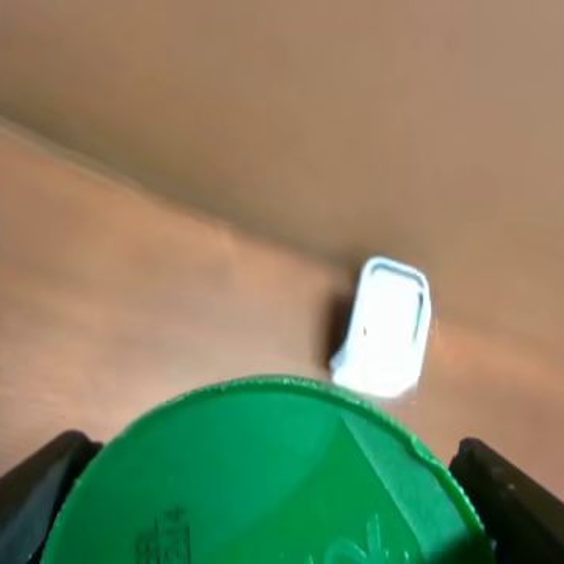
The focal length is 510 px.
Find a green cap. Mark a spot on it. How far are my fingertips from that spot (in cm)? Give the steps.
Where the fingertips would meet: pixel (262, 463), depth ≈ 9.5 cm
Green cap: pixel (263, 475), depth ≈ 7.3 cm
Ahead = object depth − fingertip depth = 7.3 − 9.5 = -2.2 cm
Right of the fingertips ≈ 0.0 cm
Down from the fingertips ≈ -0.6 cm
Straight-line distance = √(ahead² + right² + down²) = √((-2.2)² + 0.0² + (-0.6)²) = 2.3 cm
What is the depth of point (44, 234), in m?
0.546
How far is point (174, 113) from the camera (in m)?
0.536
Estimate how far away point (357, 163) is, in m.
0.538
